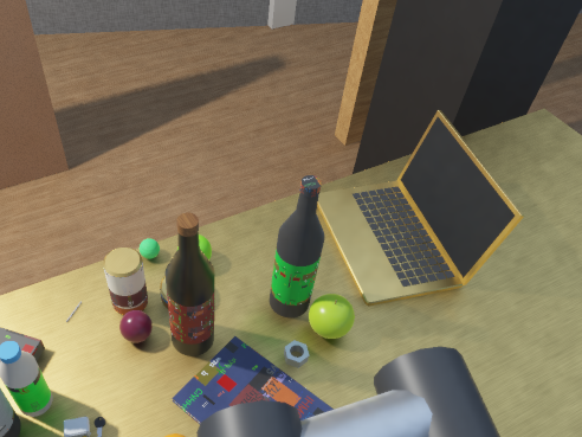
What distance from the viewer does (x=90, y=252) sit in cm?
194.3

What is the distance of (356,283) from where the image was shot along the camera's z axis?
1097mm

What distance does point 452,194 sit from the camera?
3.784 ft

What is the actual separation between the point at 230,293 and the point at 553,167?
861 mm

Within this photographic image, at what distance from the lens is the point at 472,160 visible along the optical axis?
1.109m

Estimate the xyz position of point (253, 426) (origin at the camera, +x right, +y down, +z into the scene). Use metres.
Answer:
(-0.030, 0.167, 0.438)

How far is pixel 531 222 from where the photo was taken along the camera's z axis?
4.207 ft

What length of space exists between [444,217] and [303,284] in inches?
14.59

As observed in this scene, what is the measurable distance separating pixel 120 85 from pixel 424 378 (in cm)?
244.6

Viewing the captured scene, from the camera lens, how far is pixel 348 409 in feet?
1.639

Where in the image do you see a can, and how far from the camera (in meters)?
(125,280), 0.917 meters

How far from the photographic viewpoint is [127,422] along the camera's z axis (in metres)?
0.855

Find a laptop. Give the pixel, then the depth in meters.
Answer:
(421,220), 1.232 meters

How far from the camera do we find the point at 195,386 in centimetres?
90.2

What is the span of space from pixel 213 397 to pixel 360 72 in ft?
5.439

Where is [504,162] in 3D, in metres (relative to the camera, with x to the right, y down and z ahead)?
(0.506, -0.129, 1.417)
